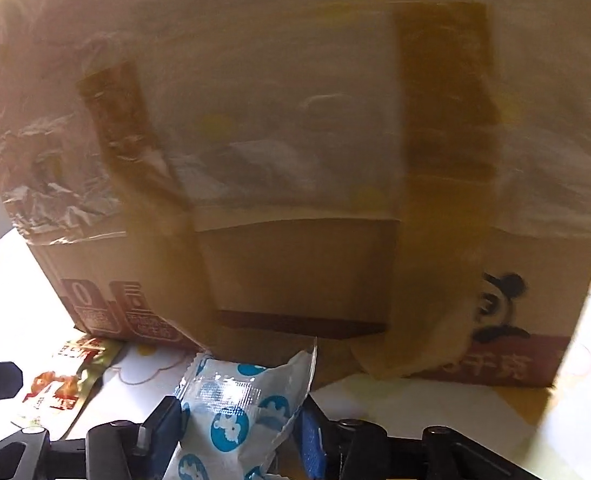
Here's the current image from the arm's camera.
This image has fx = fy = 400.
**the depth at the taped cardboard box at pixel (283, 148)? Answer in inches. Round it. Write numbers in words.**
Five inches.

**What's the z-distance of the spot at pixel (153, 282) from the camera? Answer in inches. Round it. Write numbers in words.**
Seven inches.

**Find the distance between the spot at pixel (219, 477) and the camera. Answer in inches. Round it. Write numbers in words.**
Four inches.

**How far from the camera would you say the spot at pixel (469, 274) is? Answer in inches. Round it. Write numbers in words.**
Five inches.

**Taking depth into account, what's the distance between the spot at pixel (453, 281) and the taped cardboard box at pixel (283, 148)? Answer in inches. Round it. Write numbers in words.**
Three inches.

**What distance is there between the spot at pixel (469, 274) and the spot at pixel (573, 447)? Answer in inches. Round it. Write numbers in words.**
Four inches.

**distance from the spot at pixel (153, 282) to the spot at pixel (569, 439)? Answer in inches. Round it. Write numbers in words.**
Eight inches.

